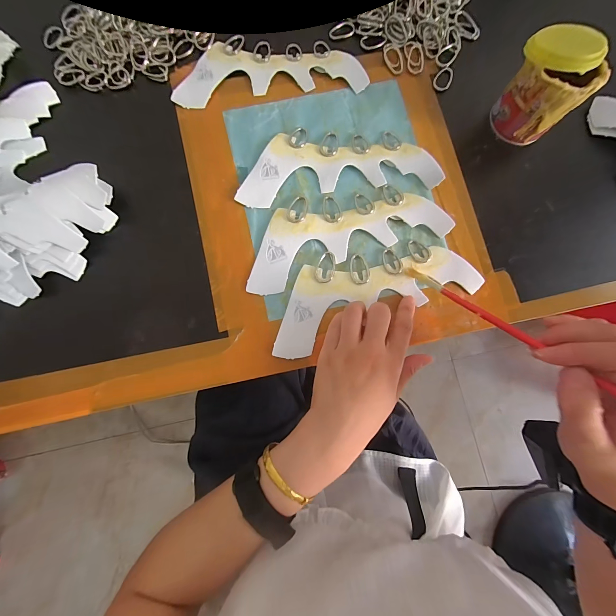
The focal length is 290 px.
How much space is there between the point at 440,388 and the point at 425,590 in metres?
0.896

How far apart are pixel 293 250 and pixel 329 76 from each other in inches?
8.51

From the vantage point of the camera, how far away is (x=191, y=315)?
0.968 feet

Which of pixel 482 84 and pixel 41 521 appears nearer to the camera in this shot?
pixel 482 84

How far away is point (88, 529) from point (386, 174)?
1.223 metres

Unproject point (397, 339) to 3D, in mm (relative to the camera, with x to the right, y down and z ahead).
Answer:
(81, 29, 260)

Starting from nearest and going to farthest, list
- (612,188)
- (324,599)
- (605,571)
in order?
(324,599)
(605,571)
(612,188)

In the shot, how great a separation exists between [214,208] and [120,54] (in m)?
0.215

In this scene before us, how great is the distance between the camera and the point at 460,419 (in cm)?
99.9

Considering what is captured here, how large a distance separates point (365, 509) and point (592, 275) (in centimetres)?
36.1

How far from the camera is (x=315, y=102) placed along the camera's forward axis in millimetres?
332

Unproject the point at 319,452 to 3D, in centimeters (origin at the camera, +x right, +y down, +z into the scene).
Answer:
(1.0, 11.7, 23.4)

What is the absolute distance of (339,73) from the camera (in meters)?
0.333

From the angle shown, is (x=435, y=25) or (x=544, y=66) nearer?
(x=544, y=66)

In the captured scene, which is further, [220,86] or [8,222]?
[220,86]

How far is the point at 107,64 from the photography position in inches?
12.85

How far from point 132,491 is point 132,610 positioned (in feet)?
2.791

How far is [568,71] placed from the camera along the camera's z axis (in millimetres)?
259

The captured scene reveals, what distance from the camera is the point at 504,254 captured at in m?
0.313

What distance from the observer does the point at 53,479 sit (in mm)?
858

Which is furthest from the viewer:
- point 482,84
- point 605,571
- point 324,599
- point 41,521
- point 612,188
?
point 41,521

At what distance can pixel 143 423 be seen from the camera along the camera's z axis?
915 millimetres

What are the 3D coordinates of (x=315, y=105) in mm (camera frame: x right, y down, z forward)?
(8, -234, 332)
